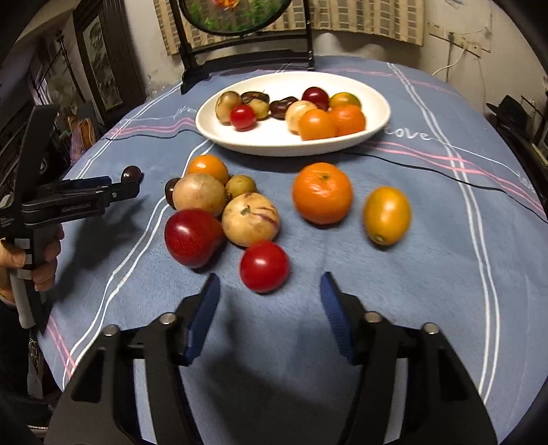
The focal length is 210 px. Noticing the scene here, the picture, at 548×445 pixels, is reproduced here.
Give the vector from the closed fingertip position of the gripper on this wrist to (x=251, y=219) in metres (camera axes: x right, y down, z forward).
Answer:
(-0.014, -0.039, 0.006)

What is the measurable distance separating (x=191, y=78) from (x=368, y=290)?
641mm

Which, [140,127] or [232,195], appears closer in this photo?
[232,195]

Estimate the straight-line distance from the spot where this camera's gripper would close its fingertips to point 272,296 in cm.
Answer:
1.0

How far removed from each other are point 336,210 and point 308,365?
0.100 meters

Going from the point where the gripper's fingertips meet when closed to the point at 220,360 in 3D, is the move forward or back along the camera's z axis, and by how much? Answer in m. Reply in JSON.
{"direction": "back", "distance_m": 0.024}

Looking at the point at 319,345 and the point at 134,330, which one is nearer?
the point at 134,330

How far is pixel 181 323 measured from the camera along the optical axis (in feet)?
0.237

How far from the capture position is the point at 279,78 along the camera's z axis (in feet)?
1.012

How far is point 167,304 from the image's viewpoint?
0.433 ft

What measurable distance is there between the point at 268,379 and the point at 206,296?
0.062m

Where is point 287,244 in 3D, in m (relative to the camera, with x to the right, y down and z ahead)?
(0.012, 0.015, 0.150)

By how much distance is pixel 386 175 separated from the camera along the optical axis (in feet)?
0.573

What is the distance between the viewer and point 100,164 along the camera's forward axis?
291 millimetres

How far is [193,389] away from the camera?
0.093 m

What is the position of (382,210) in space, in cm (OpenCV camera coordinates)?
(7.1, -0.8, 12.1)

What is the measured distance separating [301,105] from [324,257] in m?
0.162

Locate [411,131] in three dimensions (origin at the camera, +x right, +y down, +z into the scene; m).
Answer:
(0.181, -0.119, 0.209)

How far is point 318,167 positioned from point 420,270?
0.106 m

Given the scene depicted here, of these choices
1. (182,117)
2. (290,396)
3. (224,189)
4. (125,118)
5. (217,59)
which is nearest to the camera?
(290,396)

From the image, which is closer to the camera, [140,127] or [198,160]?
[198,160]

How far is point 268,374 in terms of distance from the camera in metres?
0.098

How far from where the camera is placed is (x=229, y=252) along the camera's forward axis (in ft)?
0.499

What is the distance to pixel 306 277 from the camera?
13.3cm

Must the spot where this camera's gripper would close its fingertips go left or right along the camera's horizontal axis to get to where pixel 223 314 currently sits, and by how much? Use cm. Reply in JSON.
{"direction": "left", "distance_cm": 3.2}

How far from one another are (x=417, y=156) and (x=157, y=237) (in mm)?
278

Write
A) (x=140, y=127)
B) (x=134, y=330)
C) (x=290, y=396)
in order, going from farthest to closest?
(x=140, y=127)
(x=290, y=396)
(x=134, y=330)
